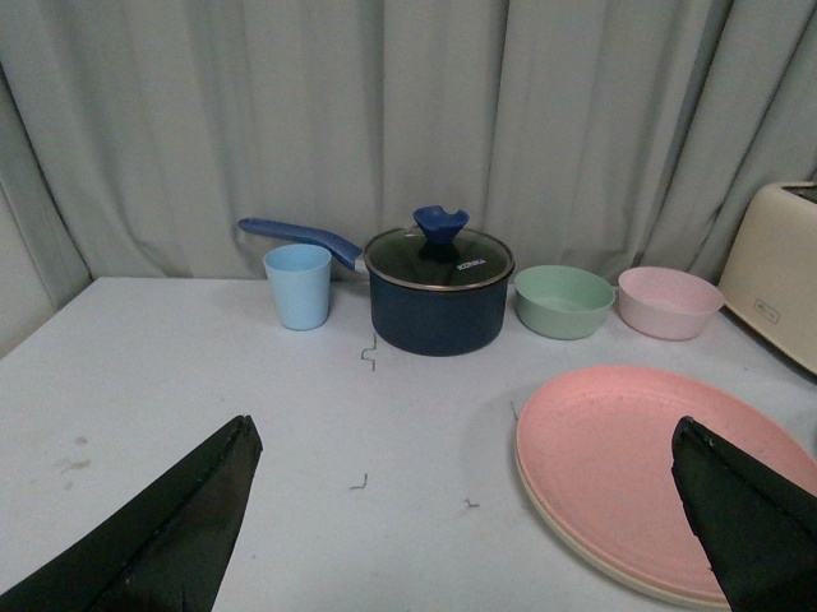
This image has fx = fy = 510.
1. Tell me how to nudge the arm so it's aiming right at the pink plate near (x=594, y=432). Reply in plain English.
In its own frame, the gripper should go toward the pink plate near (x=594, y=432) by 155 mm to the right and 245 mm down.
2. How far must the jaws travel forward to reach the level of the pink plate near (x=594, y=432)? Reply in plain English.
In the gripper's forward direction, the gap from the tips to the pink plate near (x=594, y=432) measures 257 mm.
